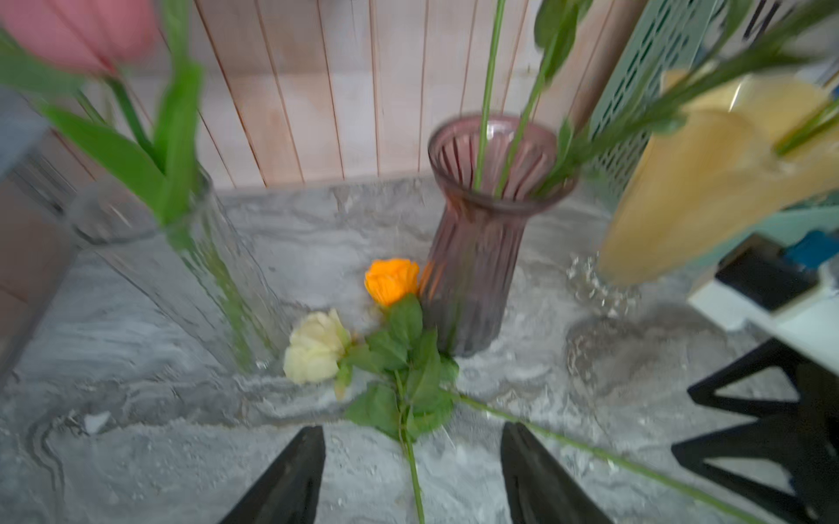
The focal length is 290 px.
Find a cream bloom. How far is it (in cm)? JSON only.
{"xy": [319, 343], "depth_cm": 27.7}
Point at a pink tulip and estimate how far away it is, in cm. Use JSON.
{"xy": [85, 35], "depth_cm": 8.8}
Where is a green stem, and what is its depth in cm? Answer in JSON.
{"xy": [601, 453], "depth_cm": 27.6}
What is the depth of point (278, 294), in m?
0.366
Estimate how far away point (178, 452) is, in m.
0.268
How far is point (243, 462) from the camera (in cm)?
26.5
